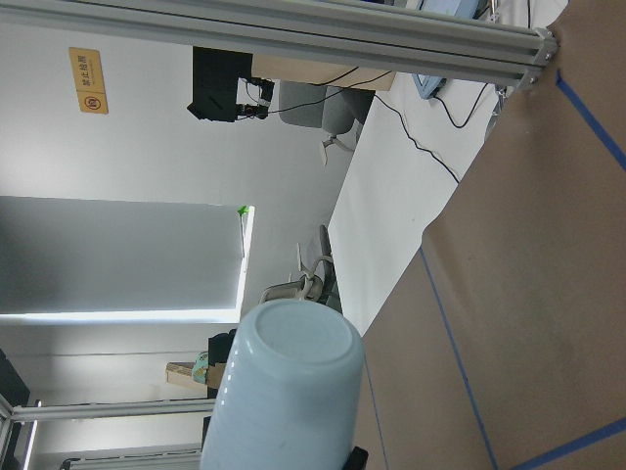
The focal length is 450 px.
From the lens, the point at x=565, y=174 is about 0.518 m away.
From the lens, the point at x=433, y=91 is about 1.008 m away.
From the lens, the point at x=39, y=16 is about 0.420 m away.
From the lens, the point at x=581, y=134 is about 0.498 m away.
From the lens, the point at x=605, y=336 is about 0.462 m away.
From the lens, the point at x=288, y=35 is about 0.470 m away.
